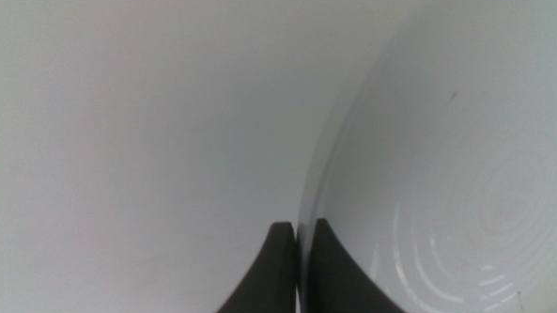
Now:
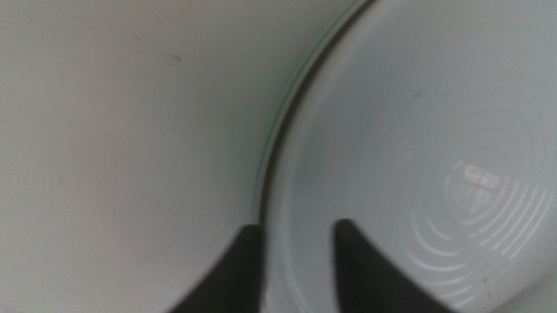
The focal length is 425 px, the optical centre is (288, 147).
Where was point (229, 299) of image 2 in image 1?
on the gripper
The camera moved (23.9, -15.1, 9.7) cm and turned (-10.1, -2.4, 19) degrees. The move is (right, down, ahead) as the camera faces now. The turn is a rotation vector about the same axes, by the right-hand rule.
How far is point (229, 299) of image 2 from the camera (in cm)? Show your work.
In image 1: it moves with the camera, so can't triangulate
Estimated depth ≈ 8.1 cm
